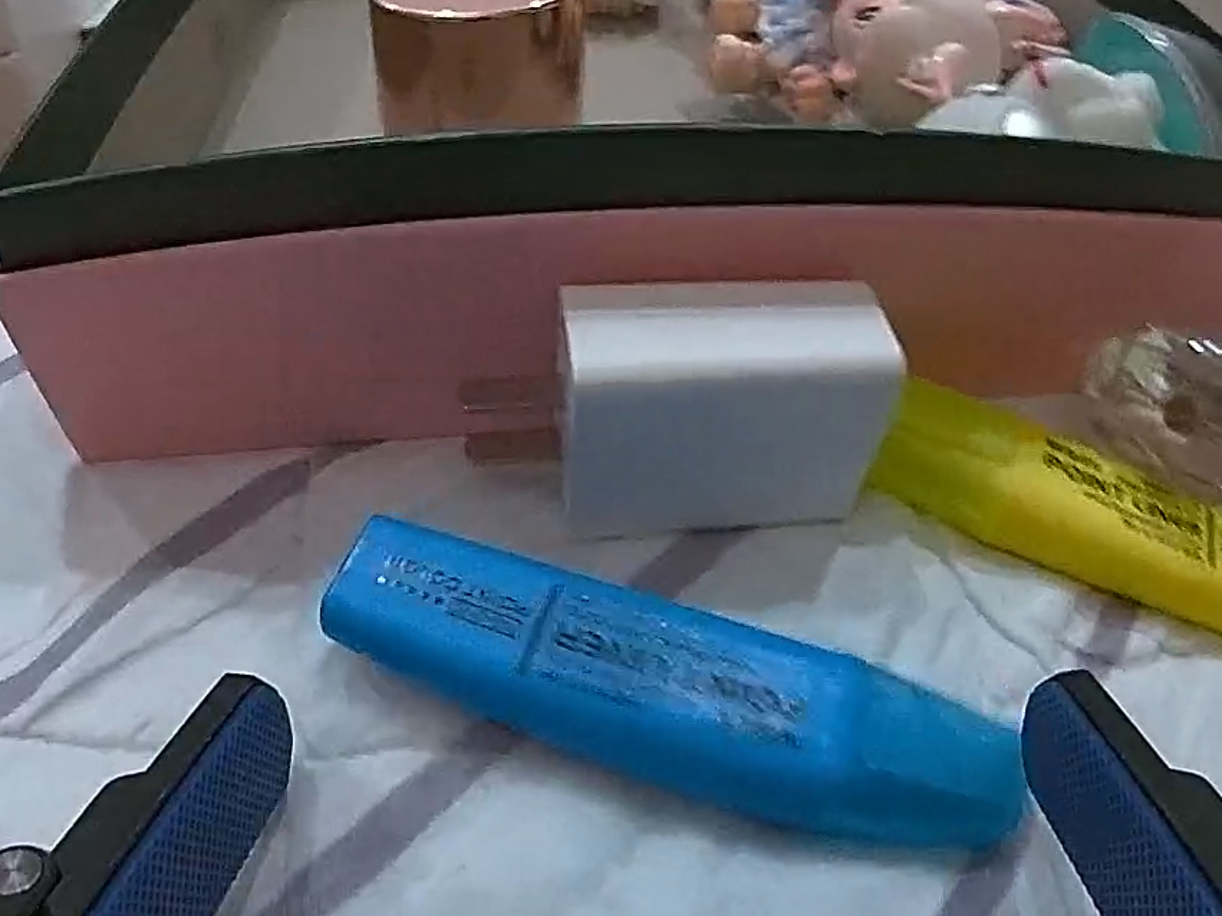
Does the white charger stretch wider than 3cm?

Yes.

Which is nearer to us in this shot, the blue highlighter at pixel x=672, y=697 or the yellow highlighter at pixel x=968, y=463?

Pretty sure it's the blue highlighter.

